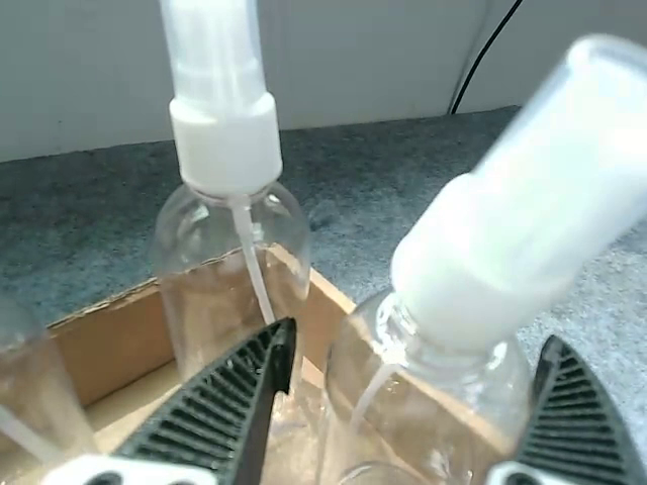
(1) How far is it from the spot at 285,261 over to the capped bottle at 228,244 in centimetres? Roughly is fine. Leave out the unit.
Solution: 2
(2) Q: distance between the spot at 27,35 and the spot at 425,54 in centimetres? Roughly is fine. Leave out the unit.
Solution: 27
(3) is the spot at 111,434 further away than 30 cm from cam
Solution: No.
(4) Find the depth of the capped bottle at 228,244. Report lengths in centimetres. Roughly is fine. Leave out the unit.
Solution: 11
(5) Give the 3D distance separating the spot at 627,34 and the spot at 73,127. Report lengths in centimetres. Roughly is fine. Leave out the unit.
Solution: 52
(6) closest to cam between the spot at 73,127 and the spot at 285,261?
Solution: spot at 285,261
